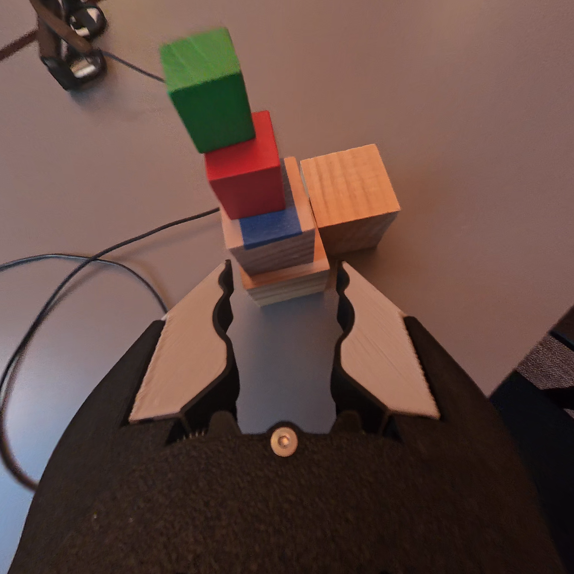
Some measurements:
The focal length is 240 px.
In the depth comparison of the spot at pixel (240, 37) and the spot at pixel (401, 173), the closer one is the spot at pixel (401, 173).
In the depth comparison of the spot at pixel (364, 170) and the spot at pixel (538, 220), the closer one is the spot at pixel (364, 170).
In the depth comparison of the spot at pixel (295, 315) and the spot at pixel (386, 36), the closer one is the spot at pixel (295, 315).
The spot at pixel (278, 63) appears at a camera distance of 253 millimetres.
